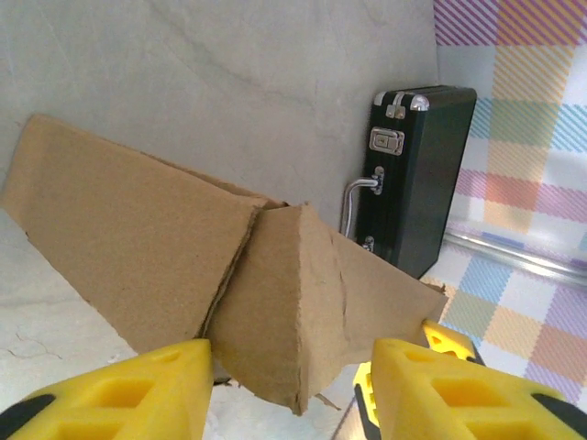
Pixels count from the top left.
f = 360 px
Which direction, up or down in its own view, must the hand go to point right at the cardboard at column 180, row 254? up
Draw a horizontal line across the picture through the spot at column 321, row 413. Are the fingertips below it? no
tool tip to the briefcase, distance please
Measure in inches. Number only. 14.2
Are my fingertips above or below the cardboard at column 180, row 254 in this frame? below
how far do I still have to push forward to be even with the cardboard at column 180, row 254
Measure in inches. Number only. 0.8
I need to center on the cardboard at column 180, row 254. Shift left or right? left
